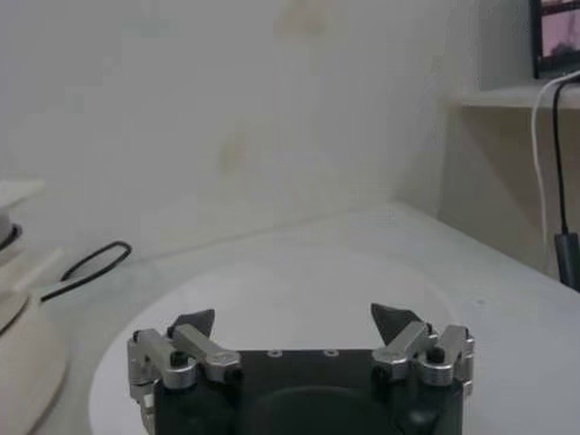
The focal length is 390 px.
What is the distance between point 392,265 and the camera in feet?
1.35

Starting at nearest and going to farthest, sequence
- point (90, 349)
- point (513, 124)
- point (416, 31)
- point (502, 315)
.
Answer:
point (502, 315)
point (90, 349)
point (416, 31)
point (513, 124)

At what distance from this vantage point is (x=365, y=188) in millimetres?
687

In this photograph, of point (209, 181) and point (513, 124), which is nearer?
point (209, 181)

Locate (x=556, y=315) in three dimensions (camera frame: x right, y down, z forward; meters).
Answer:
(0.229, 0.084, 0.338)

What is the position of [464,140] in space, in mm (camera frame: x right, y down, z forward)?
(312, -138, 708)

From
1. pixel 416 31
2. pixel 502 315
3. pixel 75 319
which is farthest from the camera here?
pixel 416 31

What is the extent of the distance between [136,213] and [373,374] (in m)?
0.55

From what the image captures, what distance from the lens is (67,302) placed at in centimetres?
53.5

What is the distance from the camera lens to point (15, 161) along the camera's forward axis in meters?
0.56

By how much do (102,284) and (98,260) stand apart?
0.06 metres

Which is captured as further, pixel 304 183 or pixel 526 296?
pixel 304 183

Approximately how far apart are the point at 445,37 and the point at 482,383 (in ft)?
1.87

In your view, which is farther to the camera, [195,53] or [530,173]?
[530,173]

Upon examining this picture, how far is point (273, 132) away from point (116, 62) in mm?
251

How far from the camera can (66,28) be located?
529mm

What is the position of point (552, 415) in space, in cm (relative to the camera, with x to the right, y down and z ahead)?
(16.7, 12.6, 25.0)

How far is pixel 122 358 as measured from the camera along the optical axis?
13.81 inches

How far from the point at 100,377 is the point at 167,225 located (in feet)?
1.08

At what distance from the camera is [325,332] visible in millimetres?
367

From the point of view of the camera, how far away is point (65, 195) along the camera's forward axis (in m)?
0.58

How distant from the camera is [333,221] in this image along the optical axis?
0.65 metres

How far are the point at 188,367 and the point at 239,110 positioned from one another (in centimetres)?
51.9
